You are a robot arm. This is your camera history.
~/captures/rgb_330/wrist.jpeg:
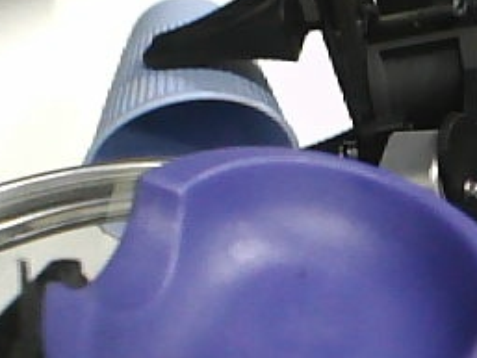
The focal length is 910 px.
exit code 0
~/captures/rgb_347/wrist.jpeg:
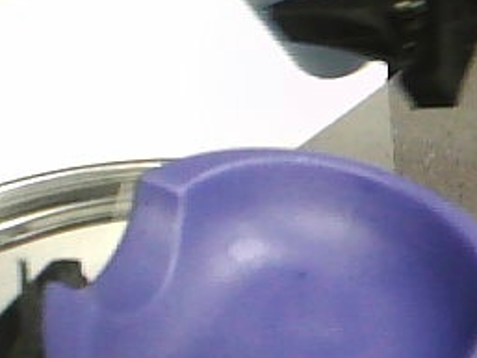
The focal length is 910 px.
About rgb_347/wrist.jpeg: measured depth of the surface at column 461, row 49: 0.355 m
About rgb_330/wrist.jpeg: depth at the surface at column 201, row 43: 0.349 m
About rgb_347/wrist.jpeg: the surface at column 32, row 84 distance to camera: 0.613 m
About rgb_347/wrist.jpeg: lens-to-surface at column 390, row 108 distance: 0.927 m
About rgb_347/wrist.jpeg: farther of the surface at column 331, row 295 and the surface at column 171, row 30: the surface at column 171, row 30
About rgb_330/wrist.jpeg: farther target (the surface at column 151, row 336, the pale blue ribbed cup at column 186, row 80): the pale blue ribbed cup at column 186, row 80
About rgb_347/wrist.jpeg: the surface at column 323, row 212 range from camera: 0.130 m
